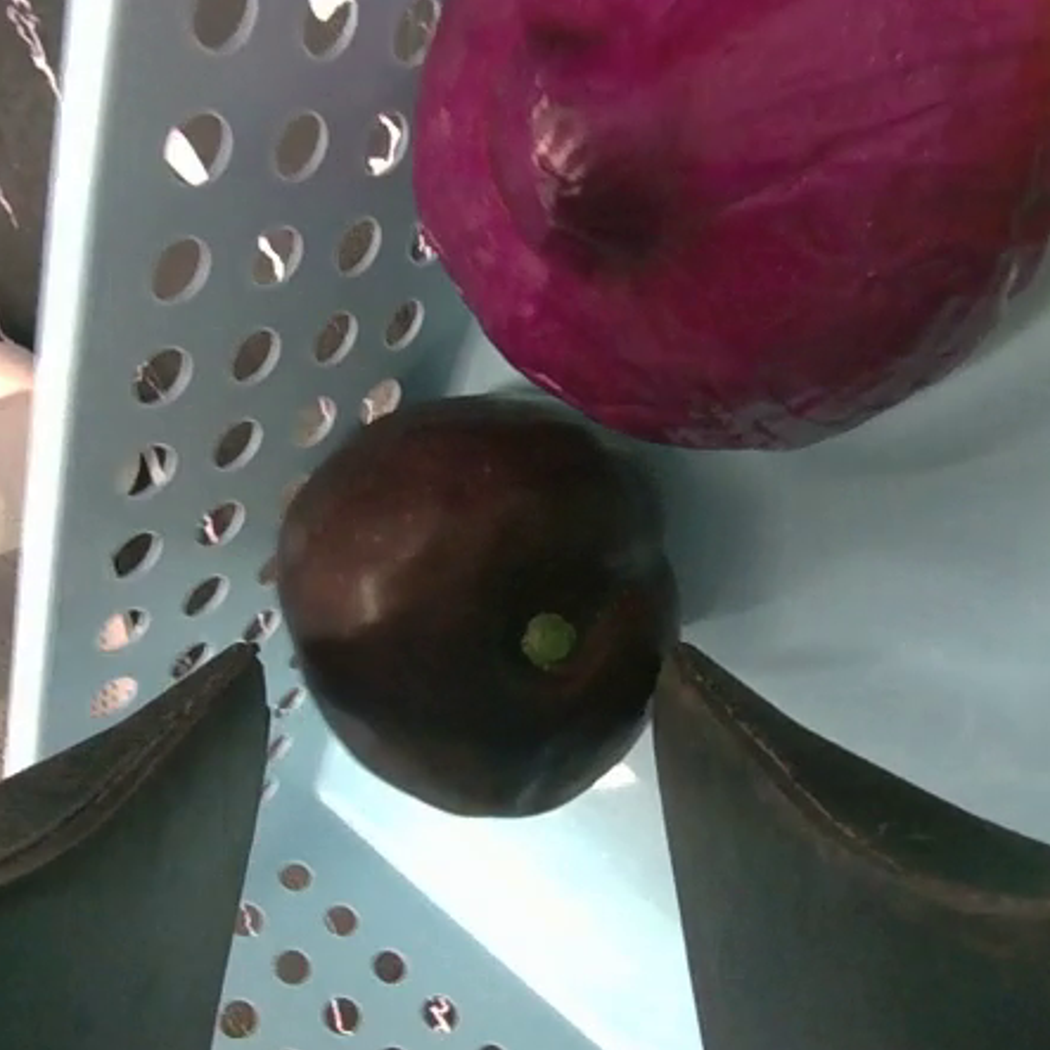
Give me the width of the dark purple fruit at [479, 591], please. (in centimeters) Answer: 5.3
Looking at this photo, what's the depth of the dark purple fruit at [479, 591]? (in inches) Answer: 5.1
